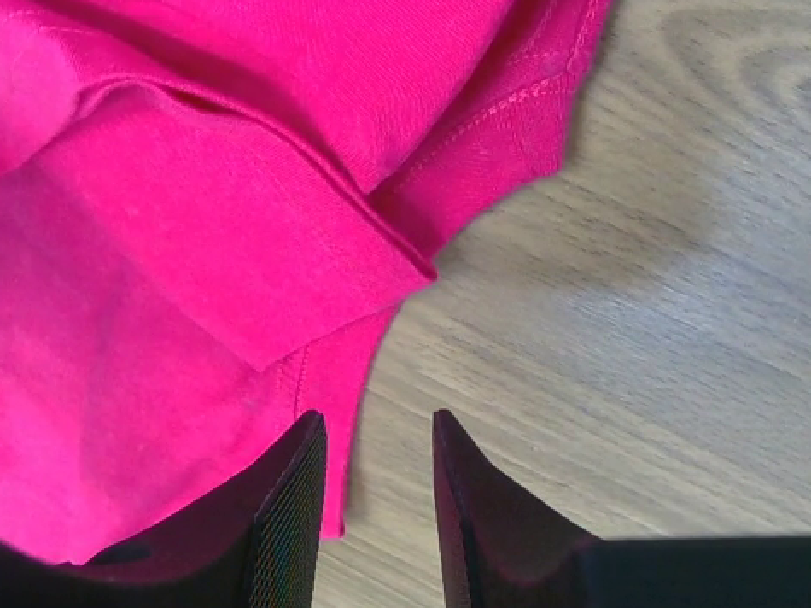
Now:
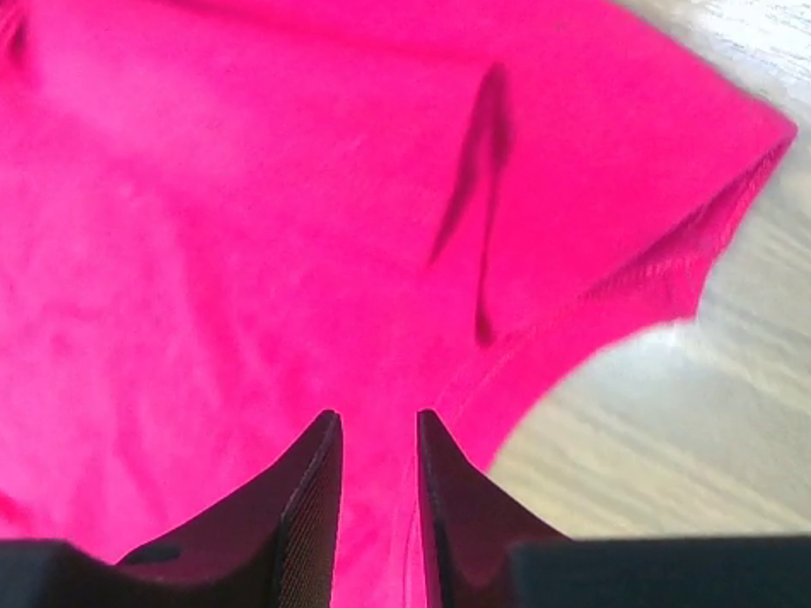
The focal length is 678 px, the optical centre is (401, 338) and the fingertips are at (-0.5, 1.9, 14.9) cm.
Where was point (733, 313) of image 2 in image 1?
[576, 194]
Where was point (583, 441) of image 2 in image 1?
[433, 354]
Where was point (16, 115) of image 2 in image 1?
out of view
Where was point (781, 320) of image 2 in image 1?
[632, 199]
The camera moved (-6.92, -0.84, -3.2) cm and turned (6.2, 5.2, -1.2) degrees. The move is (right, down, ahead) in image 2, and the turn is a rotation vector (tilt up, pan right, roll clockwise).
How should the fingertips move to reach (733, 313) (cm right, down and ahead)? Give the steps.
Match in image 1: (576, 194)
Lens distortion: small
Corrected for the turn = (576, 194) rotated by (-6.2, -5.2, 1.2) degrees = (511, 274)
Shift in x = 511 - 733 = -222 px
Pixels from centre = 511 - 401 = 110 px
Depth = (focal length * move right - pixels from centre * move ahead) / shift = (678 * (-6.92) - 110 * (-3.2)) / (-222) = (-4691.76 - (-352)) / (-222) = -4339.76 / (-222) = 19.5 cm
Right of the camera = (x - centre x) * depth / focal length = (733 - 401) * 19.5 / 678 = 9.5 cm
Down from the camera = (y - centre y) * depth / focal length = (313 - 338) * 19.5 / 678 = -0.7 cm
From the fingertips = (right, down, depth) - fingertips = (9.5, -0.7, 19.5) - (-0.5, 1.9, 14.9) = (10.0, -2.6, 4.6) cm
Would the fingertips close on that exact spot? no
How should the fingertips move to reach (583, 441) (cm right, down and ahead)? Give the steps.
Match in image 1: (433, 354)
Lens distortion: small
Corrected for the turn = (433, 354) rotated by (-6.2, -5.2, 1.2) degrees = (370, 428)
Shift in x = 370 - 583 = -213 px
Pixels from centre = 370 - 401 = -31 px
Depth = (focal length * move right - pixels from centre * move ahead) / shift = (678 * (-6.92) - (-31) * (-3.2)) / (-213) = (-4691.76 - 99.2) / (-213) = -4790.96 / (-213) = 22.5 cm
Right of the camera = (x - centre x) * depth / focal length = (583 - 401) * 22.5 / 678 = 6.0 cm
Down from the camera = (y - centre y) * depth / focal length = (441 - 338) * 22.5 / 678 = 3.4 cm
From the fingertips = (right, down, depth) - fingertips = (6.0, 3.4, 22.5) - (-0.5, 1.9, 14.9) = (6.5, 1.5, 7.6) cm
Would the fingertips close on that exact spot? no
